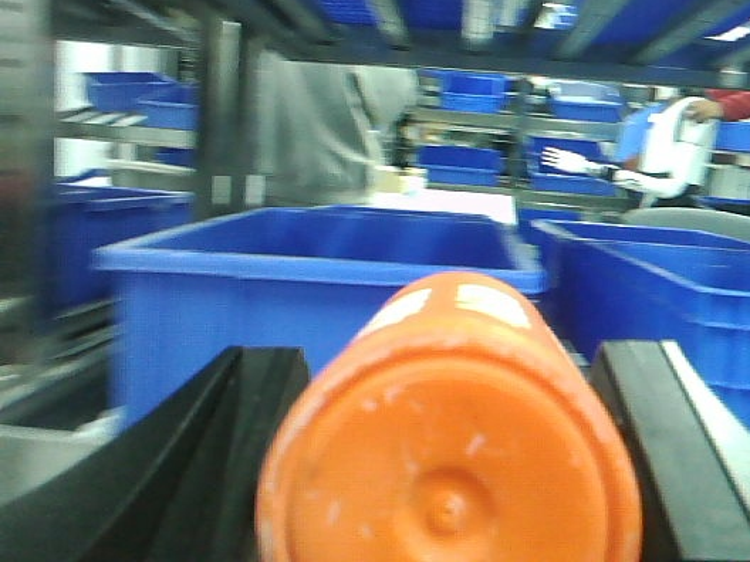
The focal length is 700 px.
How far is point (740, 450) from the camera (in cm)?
8.9
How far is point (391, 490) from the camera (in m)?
0.09
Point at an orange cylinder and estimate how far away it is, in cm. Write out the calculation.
Position in the image: (452, 440)
Opposite edges: (286, 417), (610, 417)
Size in pixels = 610 - 286 = 324 px
Real size: about 4.1 cm
Distance from the camera = focal length * real size / size in pixels = 700 * 4.1 / 324 = 8.9 cm
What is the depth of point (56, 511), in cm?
7.4
